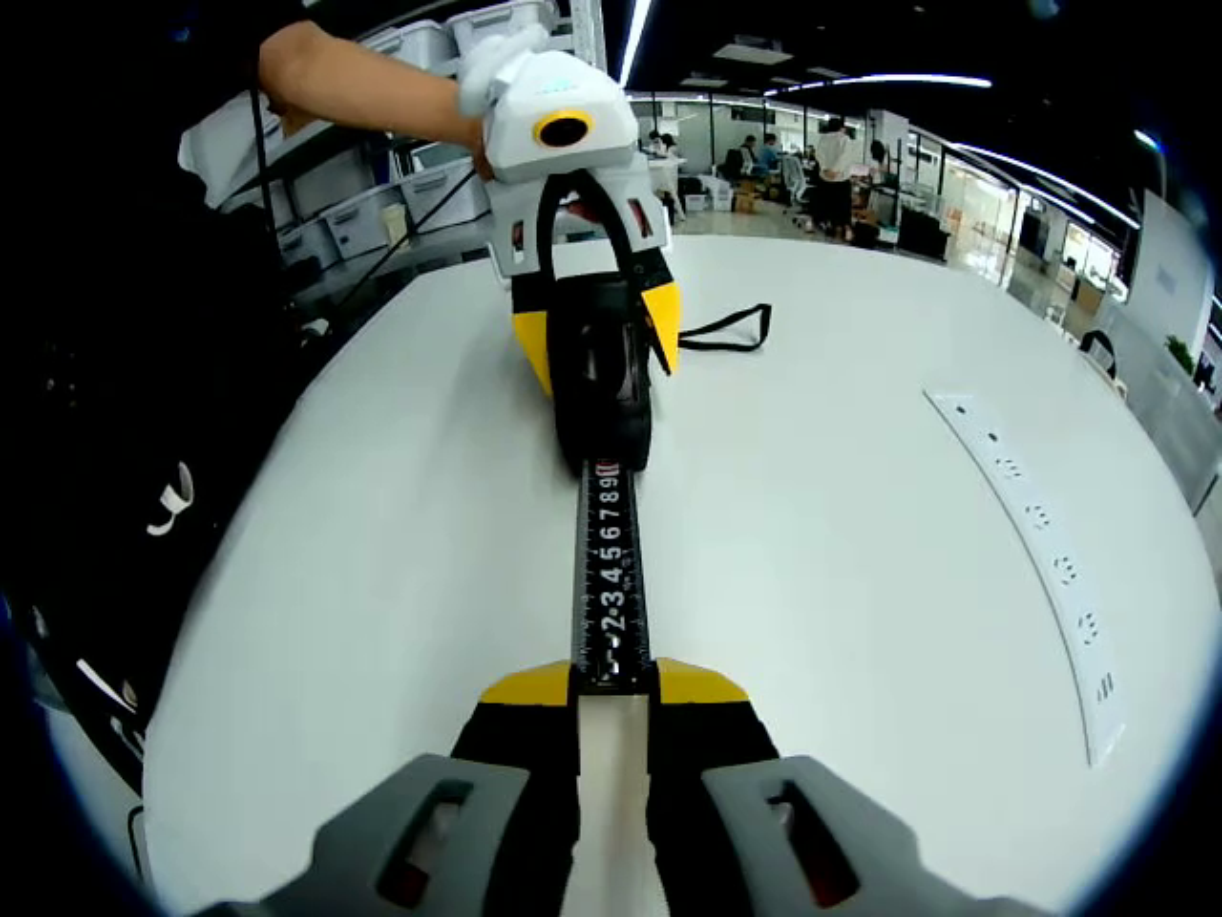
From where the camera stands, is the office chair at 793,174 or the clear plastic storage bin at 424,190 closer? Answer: The clear plastic storage bin
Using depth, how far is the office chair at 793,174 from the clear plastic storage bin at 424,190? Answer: 442.4 centimetres
